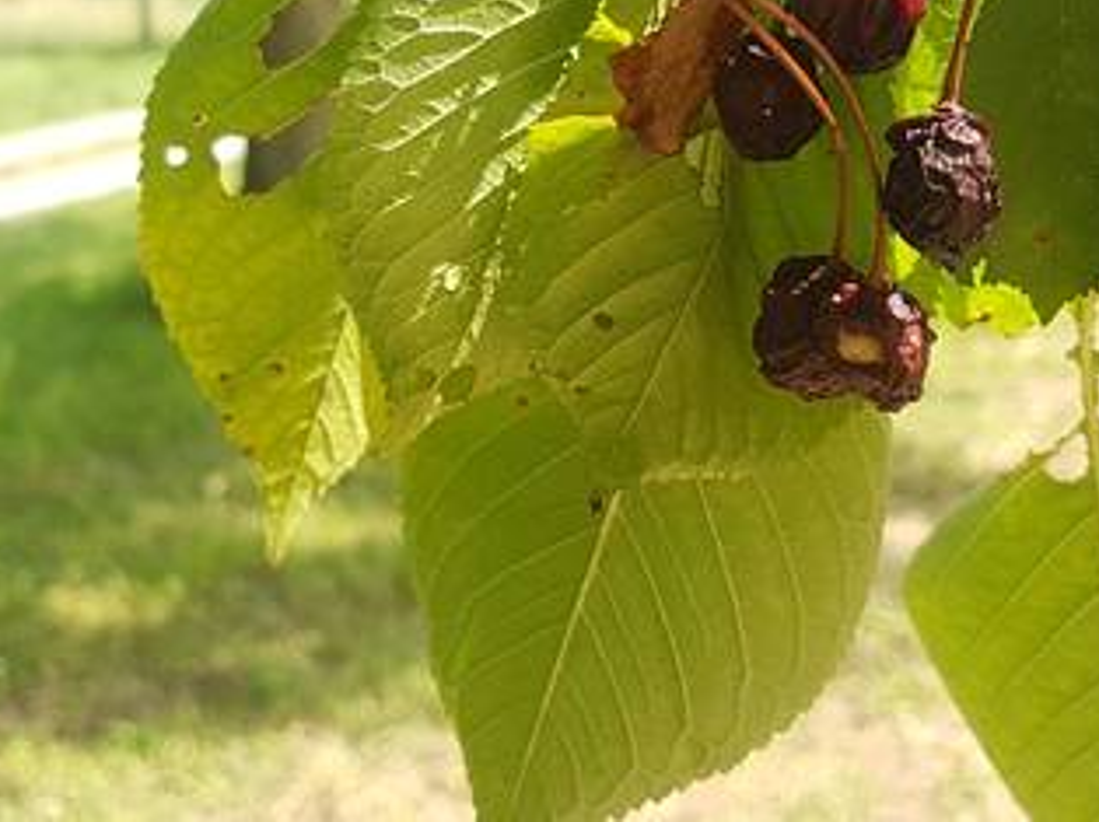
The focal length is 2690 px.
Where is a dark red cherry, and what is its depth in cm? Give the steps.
Position in the image: (841, 334)
Endpoints: (761, 302), (922, 369)
Span in pixels = sqrt((922 - 761)^2 + (369 - 302)^2) = 174 px
Real span: about 1.6 cm
Distance = focal length * real span / span in pixels = 2690 * 1.6 / 174 = 24.7 cm
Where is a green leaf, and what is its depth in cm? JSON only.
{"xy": [232, 82], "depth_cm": 31.6}
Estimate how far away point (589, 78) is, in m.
0.27
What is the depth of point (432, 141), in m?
0.26
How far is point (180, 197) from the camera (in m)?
0.33
